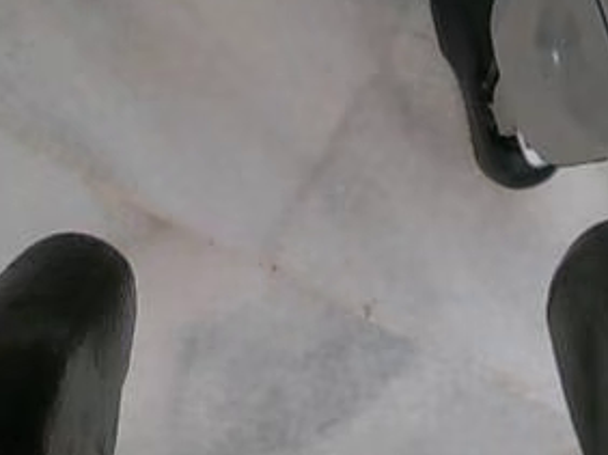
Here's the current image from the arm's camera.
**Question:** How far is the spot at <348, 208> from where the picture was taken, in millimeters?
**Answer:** It's 609 millimeters away.

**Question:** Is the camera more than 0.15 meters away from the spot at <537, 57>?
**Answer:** yes

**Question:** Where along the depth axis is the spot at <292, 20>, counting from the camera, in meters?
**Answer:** The spot at <292, 20> sits about 0.575 meters away.

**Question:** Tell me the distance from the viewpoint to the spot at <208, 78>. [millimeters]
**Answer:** Depth: 588 millimeters.

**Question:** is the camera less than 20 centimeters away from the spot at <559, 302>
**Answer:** yes

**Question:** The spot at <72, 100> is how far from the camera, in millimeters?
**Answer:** Somewhere near 595 millimeters.

